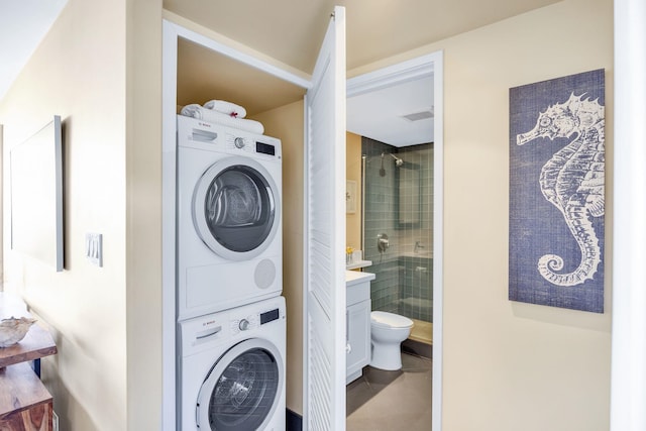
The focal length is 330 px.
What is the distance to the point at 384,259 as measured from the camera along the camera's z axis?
12.6 ft

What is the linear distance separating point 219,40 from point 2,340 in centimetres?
171

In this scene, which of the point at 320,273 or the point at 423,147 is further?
the point at 423,147

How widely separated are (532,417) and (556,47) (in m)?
1.43

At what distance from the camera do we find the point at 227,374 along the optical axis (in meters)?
1.61

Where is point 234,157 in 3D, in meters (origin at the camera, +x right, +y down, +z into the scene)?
(-0.43, -0.28, 1.62)

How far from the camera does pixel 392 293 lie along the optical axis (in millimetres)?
4004

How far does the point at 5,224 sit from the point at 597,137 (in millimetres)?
3998

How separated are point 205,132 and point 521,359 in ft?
5.44

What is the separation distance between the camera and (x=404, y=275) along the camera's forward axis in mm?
4129

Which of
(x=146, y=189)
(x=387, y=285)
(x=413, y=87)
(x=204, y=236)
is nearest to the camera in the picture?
(x=146, y=189)

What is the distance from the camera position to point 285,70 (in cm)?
178

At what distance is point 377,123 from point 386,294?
1973 mm

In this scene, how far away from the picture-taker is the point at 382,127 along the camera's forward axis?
3.26 m

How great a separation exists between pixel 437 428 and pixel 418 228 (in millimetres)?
2789

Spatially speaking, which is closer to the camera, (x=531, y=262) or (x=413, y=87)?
(x=531, y=262)

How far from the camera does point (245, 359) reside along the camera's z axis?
1705 mm

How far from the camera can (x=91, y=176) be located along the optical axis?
1.38 m

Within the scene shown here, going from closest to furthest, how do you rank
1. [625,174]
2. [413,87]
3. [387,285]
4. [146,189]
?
1. [625,174]
2. [146,189]
3. [413,87]
4. [387,285]

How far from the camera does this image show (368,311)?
293cm

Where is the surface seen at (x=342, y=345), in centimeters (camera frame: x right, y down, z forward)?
(7, 46, 117)

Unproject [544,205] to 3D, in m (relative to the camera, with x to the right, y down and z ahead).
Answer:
(0.84, -0.04, 1.26)
